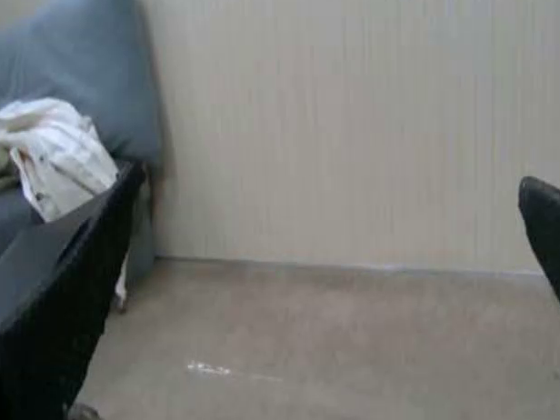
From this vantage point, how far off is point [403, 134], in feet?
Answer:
Roughly 3.6 feet.
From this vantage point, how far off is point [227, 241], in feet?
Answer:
Roughly 4.4 feet.
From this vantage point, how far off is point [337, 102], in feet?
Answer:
Roughly 3.7 feet.
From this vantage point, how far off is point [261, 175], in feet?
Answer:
Roughly 4.1 feet.
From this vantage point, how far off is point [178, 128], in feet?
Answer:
Roughly 4.3 feet.
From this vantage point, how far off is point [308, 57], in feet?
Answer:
Roughly 3.7 feet.
